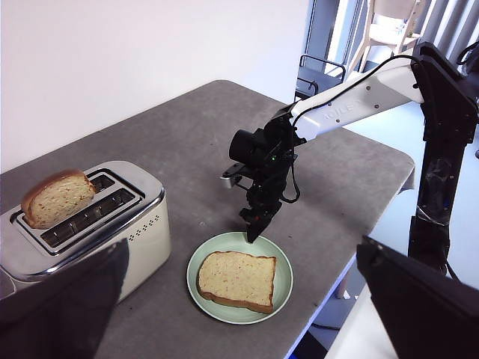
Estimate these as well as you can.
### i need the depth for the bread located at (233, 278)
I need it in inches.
24.7 in

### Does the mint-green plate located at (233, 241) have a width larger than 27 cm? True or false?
false

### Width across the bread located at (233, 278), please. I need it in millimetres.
138 mm

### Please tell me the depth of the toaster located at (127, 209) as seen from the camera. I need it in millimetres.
526 mm

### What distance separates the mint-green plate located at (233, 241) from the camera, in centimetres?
70.8 cm

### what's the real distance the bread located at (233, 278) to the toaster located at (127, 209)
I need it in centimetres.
23.4 cm

